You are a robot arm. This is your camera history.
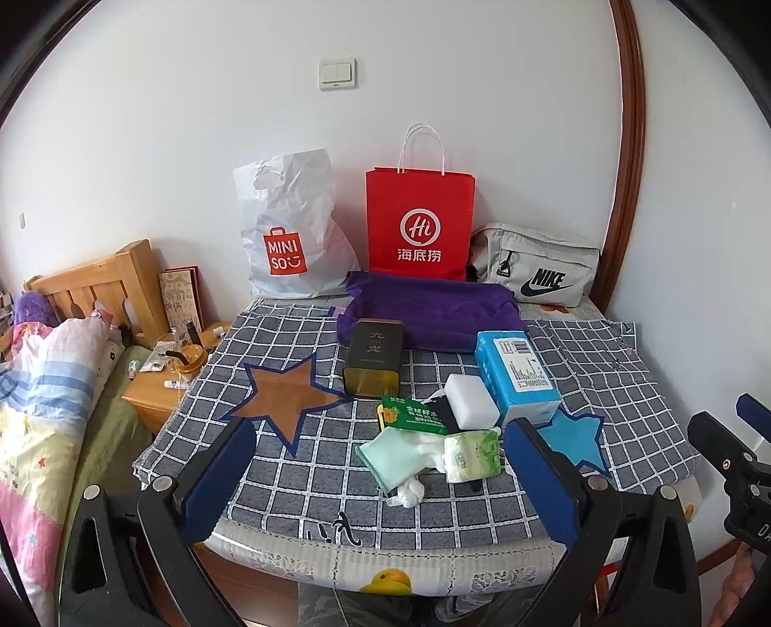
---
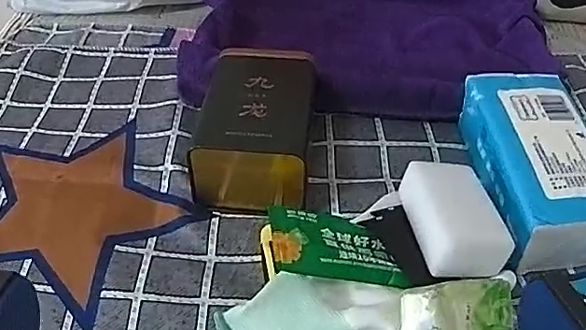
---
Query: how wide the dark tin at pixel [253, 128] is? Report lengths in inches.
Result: 3.0
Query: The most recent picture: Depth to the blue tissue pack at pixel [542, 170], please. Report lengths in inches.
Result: 14.2
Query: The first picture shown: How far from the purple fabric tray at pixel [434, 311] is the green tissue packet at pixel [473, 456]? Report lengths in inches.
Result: 14.2
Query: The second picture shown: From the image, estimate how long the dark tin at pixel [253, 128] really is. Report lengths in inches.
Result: 5.0
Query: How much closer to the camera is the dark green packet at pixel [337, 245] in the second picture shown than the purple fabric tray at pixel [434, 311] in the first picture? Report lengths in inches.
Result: 11.0
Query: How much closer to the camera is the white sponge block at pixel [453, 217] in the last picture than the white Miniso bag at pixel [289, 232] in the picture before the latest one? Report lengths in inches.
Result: 7.5
